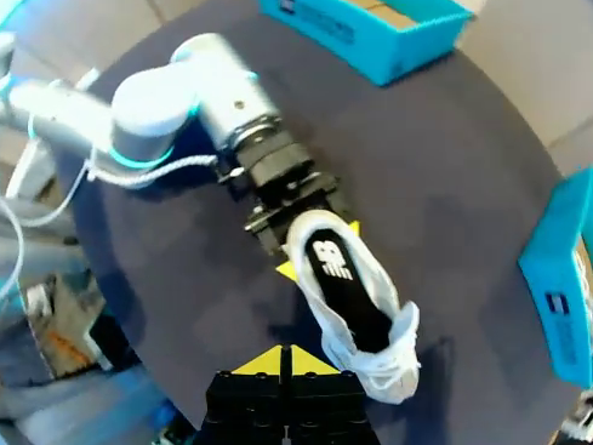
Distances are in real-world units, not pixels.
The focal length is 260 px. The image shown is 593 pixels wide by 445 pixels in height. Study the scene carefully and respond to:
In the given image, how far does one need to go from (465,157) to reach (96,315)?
1.794m

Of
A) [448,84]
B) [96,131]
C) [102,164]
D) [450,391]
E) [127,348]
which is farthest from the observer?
[127,348]

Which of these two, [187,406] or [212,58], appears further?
[187,406]

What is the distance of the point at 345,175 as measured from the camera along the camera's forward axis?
382 millimetres

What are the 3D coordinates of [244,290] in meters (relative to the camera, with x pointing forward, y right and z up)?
(0.354, -0.075, -0.097)

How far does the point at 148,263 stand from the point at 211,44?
35.9 cm

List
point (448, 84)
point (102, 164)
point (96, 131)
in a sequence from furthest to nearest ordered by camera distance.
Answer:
point (448, 84) > point (102, 164) > point (96, 131)

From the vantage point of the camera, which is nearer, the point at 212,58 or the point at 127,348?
the point at 212,58

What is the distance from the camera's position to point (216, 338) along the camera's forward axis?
13.42 inches

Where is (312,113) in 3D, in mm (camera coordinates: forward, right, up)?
(406, 28, 186)

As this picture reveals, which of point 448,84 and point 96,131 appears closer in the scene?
point 96,131

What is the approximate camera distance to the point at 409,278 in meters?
0.349

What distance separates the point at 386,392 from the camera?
0.840ft

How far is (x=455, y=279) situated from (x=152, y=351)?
1.687 ft

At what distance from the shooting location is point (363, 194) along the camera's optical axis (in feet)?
1.233

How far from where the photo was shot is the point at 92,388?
1.355 ft

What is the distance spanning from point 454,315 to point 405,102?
1.248 feet

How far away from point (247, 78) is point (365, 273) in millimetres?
291

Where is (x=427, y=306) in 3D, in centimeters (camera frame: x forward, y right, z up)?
(33.9, 20.3, -12.2)

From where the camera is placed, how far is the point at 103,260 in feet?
1.217

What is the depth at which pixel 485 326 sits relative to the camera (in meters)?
0.326

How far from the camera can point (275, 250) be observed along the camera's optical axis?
31.3cm

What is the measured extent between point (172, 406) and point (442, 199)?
0.921m
